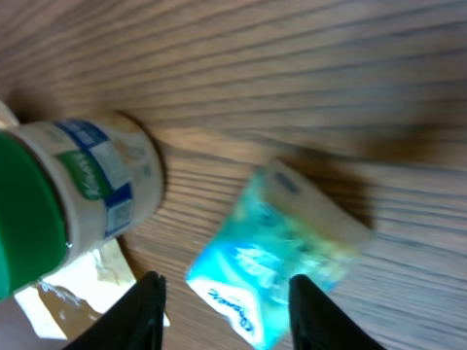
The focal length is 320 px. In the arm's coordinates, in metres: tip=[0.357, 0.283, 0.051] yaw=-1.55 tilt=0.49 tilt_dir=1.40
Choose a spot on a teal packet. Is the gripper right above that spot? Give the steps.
Teal packet: pixel (288, 236)
Going straight down, the gripper lands at: (266, 249)
Offset right in the image ≈ 0.007 m
Offset up in the image ≈ 0.006 m
Image right, in the arm's axes = (cos(yaw), sin(yaw)) = (cos(-1.55), sin(-1.55)) = (0.021, -1.000)
Image up, in the arm's axes = (-sin(yaw), cos(yaw)) = (1.000, 0.021)
Move = offset right * image right + offset up * image up = 0.007 * (0.021, -1.000) + 0.006 * (1.000, 0.021) = (0.006, -0.007) m
Goal = tip + move = (0.357, 0.283) + (0.006, -0.007) = (0.363, 0.276) m
Length of the move = sqrt(0.006^2 + (-0.007)^2) = 0.009 m
Lined up (within 0.02 m)? 0.009 < 0.02, so yes
